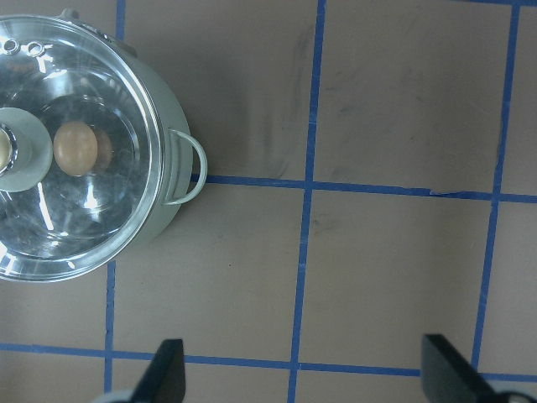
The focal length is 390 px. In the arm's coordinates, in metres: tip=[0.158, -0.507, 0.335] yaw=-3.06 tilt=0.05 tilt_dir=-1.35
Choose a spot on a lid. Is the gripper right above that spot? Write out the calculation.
Lid: pixel (80, 151)
Going straight down, the gripper lands at: (283, 236)
Gap right in the image ≈ -0.210 m
Gap up in the image ≈ 0.103 m
Image right, in the arm's axes = (cos(yaw), sin(yaw)) = (cos(-3.06), sin(-3.06)) = (-0.997, -0.082)
Image up, in the arm's axes = (-sin(yaw), cos(yaw)) = (0.082, -0.997)
Move = gap right × image right + gap up × image up = -0.210 × (-0.997, -0.082) + 0.103 × (0.082, -0.997) = (0.218, -0.085) m
Goal = tip + move = (0.158, -0.507) + (0.218, -0.085) = (0.376, -0.592) m
Length of the move = √(0.218² + (-0.085)²) = 0.234 m
Lined up (within 0.02 m)? 0.234 ≥ 0.02, so no
